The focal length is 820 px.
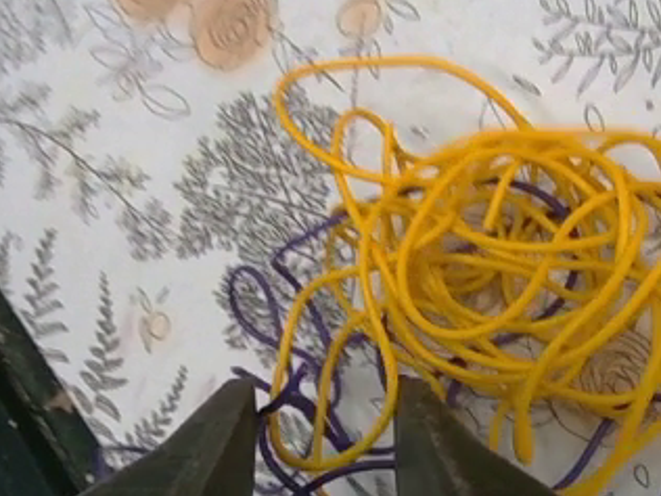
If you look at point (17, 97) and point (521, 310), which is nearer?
point (521, 310)

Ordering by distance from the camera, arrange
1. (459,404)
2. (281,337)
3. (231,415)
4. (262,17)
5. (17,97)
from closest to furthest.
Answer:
(231,415)
(459,404)
(281,337)
(262,17)
(17,97)

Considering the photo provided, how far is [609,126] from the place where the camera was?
0.185 meters

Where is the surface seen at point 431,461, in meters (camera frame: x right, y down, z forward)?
(0.013, 0.026, 0.100)

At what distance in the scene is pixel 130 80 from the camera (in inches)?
10.23

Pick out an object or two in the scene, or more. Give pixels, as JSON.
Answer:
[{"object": "yellow wire", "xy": [540, 241]}]

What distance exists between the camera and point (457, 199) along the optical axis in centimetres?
17.7

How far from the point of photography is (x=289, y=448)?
207 mm

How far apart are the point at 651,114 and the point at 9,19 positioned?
22.2 centimetres

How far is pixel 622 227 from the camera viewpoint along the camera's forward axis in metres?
0.160

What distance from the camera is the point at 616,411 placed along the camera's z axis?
16.6cm

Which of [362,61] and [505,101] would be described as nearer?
[505,101]

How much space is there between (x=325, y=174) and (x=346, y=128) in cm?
1.3

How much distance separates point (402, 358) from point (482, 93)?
0.068m

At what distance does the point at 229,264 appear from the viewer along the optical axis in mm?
228

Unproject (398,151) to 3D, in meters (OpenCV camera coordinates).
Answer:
(0.017, -0.023, 0.202)

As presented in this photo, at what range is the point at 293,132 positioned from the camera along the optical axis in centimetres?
22.3

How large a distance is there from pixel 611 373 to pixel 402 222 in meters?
0.055
